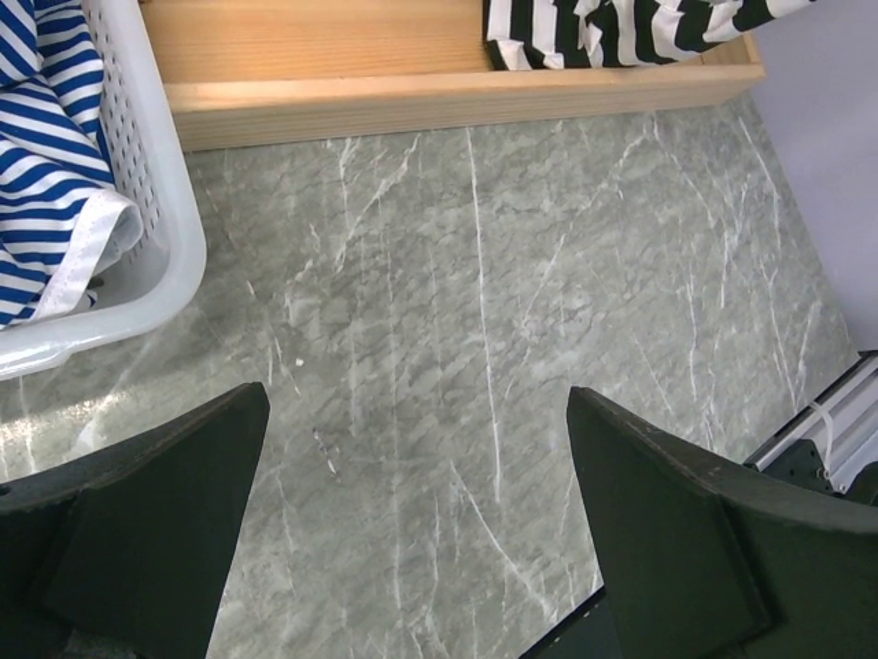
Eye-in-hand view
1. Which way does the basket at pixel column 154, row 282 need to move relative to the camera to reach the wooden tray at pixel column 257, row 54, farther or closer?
Farther
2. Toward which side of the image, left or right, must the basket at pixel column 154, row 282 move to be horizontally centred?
Right
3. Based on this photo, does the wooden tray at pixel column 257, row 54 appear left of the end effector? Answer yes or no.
Yes
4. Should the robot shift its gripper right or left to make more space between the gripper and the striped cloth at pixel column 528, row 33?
Left
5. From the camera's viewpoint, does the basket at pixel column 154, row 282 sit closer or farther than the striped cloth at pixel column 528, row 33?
Closer
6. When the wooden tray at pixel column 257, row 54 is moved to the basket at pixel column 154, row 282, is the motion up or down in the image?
Down
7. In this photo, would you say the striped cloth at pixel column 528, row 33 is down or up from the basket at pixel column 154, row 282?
Up
